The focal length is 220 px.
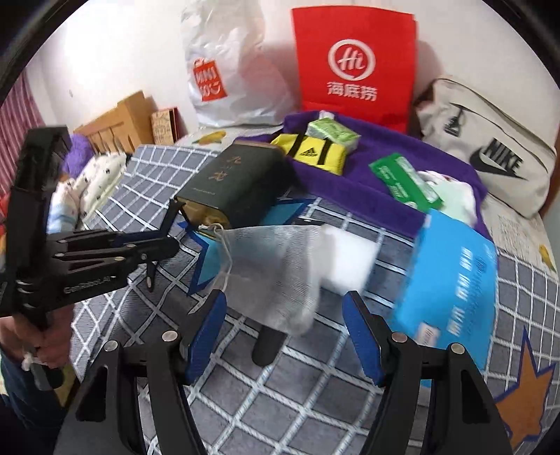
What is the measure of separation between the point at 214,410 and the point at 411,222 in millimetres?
258

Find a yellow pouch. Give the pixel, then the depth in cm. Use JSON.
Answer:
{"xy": [315, 154], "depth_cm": 29.1}

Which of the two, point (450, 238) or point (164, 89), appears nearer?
point (450, 238)

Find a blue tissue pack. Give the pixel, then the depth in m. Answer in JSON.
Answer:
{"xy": [452, 280], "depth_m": 0.121}

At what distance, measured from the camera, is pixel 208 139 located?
0.421 metres

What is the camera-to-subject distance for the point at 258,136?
1.002ft

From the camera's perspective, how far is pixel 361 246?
0.177 meters

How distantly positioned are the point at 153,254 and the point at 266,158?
0.503 feet

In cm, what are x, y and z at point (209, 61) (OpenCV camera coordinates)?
(-14.6, -34.3, 29.4)

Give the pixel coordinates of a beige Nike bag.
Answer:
[490,154]

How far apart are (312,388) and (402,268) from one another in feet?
0.472

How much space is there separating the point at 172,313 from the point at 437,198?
1.039 ft

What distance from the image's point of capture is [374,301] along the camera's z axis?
18.0cm

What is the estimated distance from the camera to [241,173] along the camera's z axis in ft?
0.695

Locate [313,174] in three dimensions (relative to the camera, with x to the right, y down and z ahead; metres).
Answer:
(0.035, -0.074, 0.245)

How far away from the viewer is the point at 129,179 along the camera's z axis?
35.6cm

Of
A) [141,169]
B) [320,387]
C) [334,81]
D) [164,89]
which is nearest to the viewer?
[320,387]

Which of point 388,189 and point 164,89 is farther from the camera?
point 164,89

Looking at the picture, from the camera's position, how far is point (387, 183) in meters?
0.261

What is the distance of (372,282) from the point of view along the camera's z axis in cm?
19.2

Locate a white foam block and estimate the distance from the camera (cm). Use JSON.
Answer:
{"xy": [347, 259], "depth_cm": 17.4}

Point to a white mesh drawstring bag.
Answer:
(277, 270)

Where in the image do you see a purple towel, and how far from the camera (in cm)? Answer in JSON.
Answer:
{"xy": [368, 175], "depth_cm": 28.5}
